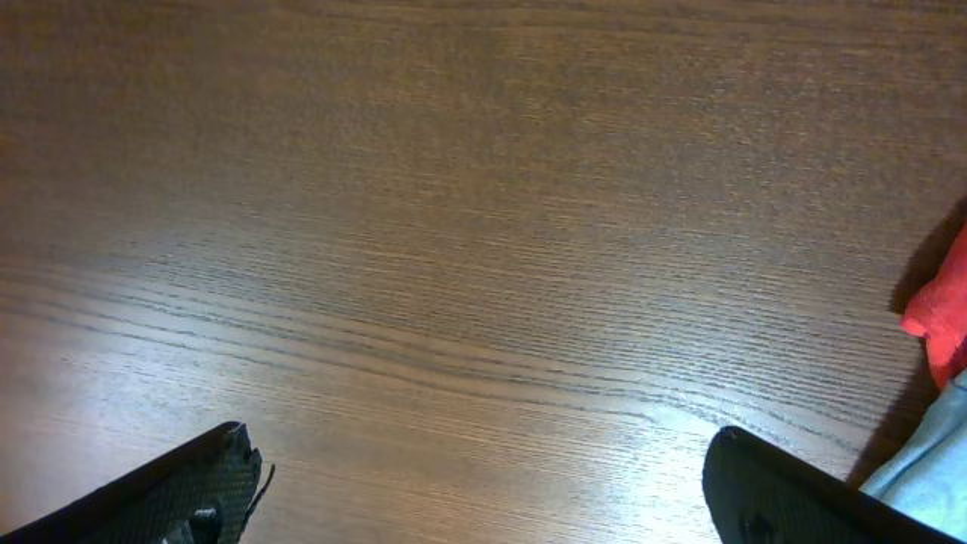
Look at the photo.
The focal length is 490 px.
How far up or down in the gripper frame must the TCP shift to be aligned with the grey-blue garment at (917, 482)?
[A] 10.1 cm up
[B] 10.1 cm down
Answer: B
Is the red cloth at (934, 316) still farther away than 6 cm along the line the tool tip is pointing?
[A] No
[B] Yes
Answer: B
What's the camera depth reading for the grey-blue garment at (917, 482)?
[A] 5.3 cm
[B] 8.4 cm
[C] 13.3 cm
[D] 21.1 cm
Answer: D
gripper to the red cloth at (934, 316): go left or go right?
[A] left
[B] right
Answer: B
Tell me the sideways distance I'd have to cover to line up with the grey-blue garment at (917, 482).
[A] 19.0 cm left
[B] 19.0 cm right
Answer: B
